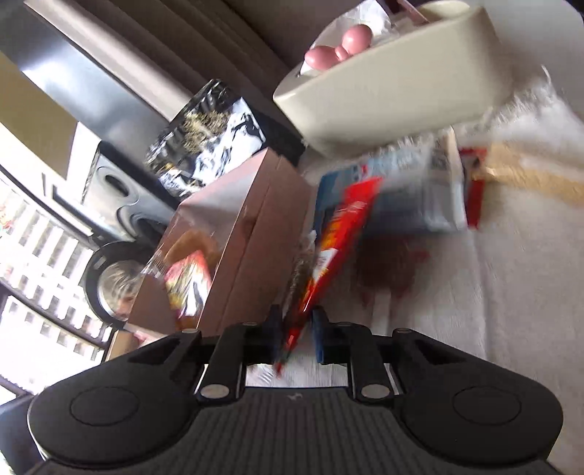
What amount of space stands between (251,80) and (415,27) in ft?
1.388

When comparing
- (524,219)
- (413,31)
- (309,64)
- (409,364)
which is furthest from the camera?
(309,64)

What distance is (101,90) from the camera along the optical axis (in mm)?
423

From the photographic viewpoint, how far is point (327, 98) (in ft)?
0.720

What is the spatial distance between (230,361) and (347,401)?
0.034 m

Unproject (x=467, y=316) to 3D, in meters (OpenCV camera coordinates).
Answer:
(0.097, 0.039, 0.128)

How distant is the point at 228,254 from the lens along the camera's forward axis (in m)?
0.202

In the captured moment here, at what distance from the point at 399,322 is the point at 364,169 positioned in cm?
13.5

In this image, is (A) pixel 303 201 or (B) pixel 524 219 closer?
(B) pixel 524 219

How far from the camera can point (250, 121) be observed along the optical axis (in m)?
0.295

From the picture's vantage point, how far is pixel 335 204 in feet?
0.754

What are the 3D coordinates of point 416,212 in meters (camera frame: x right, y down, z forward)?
(0.080, -0.023, 0.166)

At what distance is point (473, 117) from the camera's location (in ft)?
0.608

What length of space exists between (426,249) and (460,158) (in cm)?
7.5

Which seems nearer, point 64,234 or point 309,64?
point 309,64

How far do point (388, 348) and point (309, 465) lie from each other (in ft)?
0.179

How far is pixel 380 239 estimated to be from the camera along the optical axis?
0.197m

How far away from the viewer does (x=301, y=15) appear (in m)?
0.483

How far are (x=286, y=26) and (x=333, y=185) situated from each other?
0.560m

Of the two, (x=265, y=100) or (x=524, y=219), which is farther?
(x=265, y=100)

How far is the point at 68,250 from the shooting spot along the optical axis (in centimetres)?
154.4

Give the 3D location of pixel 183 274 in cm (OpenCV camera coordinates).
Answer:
(-11.3, 2.7, 25.9)

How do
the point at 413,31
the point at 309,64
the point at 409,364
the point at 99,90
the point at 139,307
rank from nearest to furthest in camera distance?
the point at 409,364 < the point at 413,31 < the point at 309,64 < the point at 139,307 < the point at 99,90
